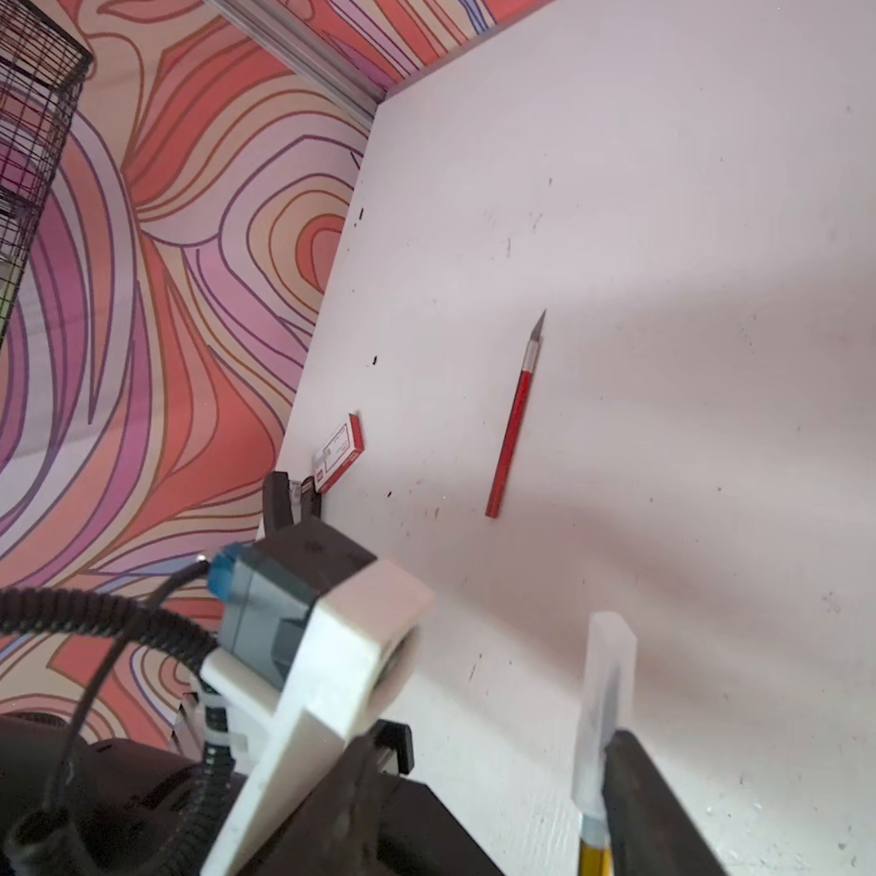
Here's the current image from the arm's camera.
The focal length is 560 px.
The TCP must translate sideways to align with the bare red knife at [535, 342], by 1 inch to the right.
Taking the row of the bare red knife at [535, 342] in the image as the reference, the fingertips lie below it.
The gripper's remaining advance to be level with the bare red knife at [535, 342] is 12 inches.
